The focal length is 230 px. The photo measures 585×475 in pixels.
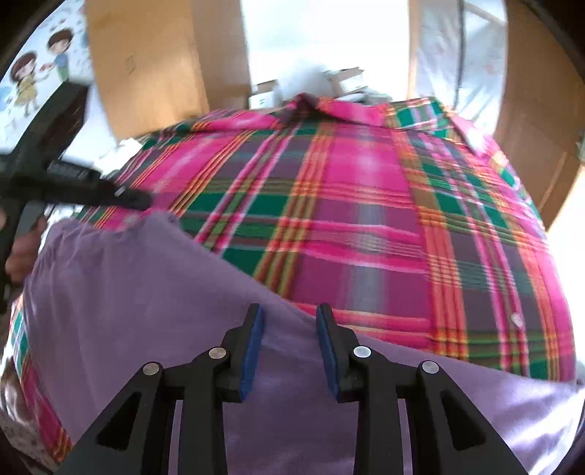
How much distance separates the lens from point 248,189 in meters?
0.24

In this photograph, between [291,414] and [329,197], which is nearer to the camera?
[291,414]

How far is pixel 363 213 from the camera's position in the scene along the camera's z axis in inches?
7.90

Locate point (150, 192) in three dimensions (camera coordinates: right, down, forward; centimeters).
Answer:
(-20.1, -8.3, 27.1)

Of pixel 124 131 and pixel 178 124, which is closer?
pixel 178 124

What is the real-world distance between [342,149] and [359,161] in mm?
39

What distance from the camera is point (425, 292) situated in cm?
14.3

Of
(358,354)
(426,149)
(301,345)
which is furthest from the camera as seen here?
(426,149)

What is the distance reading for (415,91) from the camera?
912 mm

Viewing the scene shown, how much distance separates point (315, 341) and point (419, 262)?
0.357 ft

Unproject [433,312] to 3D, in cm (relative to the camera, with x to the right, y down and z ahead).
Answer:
(10.0, 4.4, 13.2)

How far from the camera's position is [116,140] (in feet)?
3.33

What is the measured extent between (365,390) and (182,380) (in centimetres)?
6.5

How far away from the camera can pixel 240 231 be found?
199mm

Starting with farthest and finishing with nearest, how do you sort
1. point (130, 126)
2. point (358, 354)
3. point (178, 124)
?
point (130, 126)
point (178, 124)
point (358, 354)

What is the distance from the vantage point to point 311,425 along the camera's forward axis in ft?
0.29

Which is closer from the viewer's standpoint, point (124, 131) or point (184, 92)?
point (184, 92)

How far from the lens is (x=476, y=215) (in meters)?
0.19

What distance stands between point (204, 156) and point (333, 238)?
0.26 meters

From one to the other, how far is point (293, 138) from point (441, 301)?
0.31m

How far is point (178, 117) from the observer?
0.86 m

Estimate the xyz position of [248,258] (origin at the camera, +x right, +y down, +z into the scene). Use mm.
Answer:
(-34, 6, 178)
